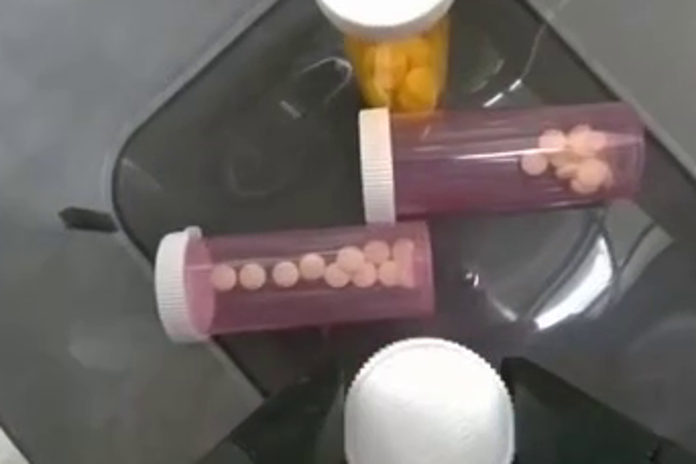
Q: If a level laser beam moves upward across the image from its bottom, which of the small bottle at (462, 161) or the white cap at (430, 412) does it cross first?
A: the white cap
Q: If the arm reached for the image centre instead of the small bottle at (462, 161), which way would it need to shift to reach the small bottle at (462, 161), left or right?
A: right
